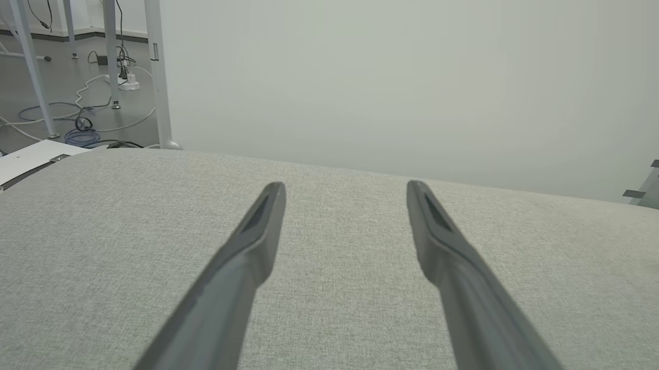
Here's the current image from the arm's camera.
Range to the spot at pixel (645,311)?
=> Approx. 0.29 m
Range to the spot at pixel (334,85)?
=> Approx. 0.62 m
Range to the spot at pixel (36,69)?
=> Approx. 1.03 m
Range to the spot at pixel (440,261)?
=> Approx. 0.08 m
